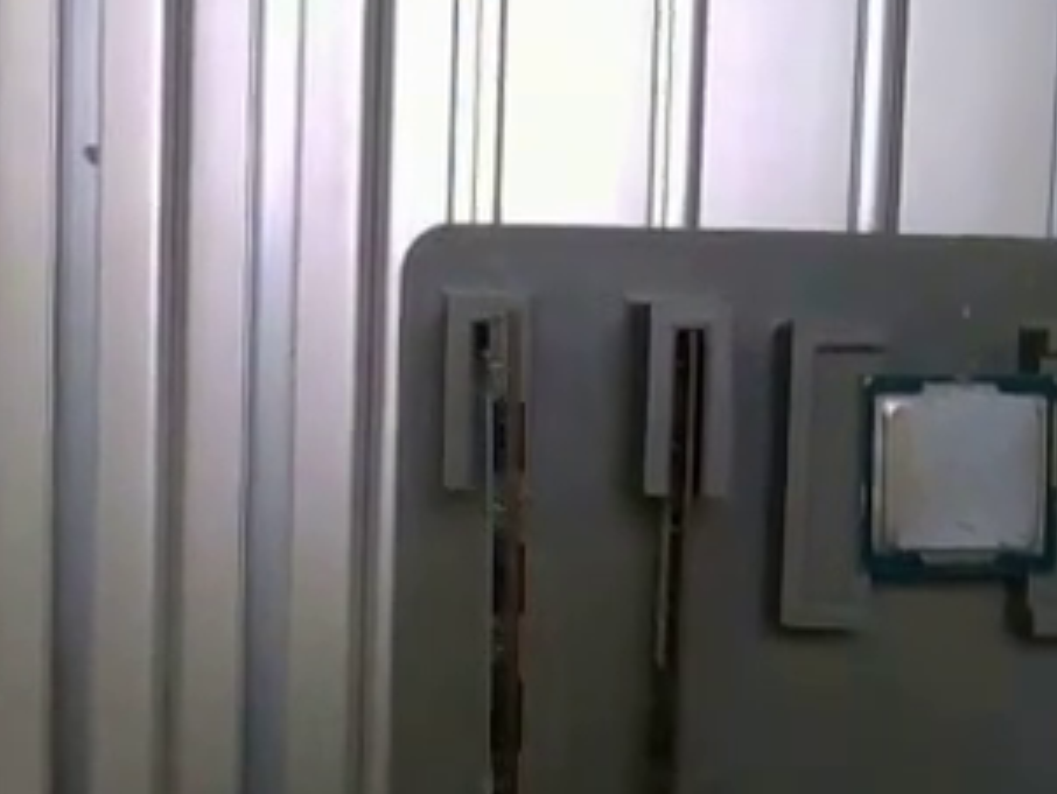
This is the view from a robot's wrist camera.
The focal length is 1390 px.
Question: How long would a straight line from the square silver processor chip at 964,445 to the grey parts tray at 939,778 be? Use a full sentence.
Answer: The straight-line distance between the square silver processor chip at 964,445 and the grey parts tray at 939,778 is 6.7 centimetres.

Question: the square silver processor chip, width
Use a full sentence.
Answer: The true width of the square silver processor chip is 3.2 centimetres.

